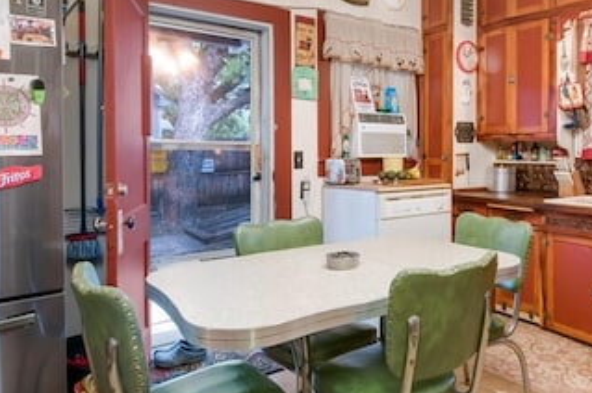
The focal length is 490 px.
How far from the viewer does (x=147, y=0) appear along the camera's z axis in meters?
2.81

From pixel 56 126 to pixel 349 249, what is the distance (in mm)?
1256

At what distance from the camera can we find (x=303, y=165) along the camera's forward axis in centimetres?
361

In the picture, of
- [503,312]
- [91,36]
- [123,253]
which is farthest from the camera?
[503,312]

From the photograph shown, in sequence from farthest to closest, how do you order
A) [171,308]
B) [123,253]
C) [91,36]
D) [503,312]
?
[503,312], [91,36], [123,253], [171,308]

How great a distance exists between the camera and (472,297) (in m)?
1.40

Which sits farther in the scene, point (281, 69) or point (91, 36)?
point (281, 69)

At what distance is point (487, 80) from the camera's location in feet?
12.3

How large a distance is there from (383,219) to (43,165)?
1978 millimetres

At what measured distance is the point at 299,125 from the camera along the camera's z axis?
356cm

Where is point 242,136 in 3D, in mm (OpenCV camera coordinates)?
(-340, -448, 3575)

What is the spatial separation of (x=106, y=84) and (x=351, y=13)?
215 cm

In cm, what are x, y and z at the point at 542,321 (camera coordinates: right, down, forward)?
(166, 83, 309)

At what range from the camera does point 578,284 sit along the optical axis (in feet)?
9.26

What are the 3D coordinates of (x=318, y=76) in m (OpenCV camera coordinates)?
(0.19, -0.90, 3.57)

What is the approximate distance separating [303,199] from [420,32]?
175 centimetres

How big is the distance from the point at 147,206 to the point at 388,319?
1804 mm

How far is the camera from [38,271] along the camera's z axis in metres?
2.09

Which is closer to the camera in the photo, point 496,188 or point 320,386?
point 320,386

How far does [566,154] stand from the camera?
3.32 m

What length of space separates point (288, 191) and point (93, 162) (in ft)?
4.05

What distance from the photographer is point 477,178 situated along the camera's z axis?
13.0ft
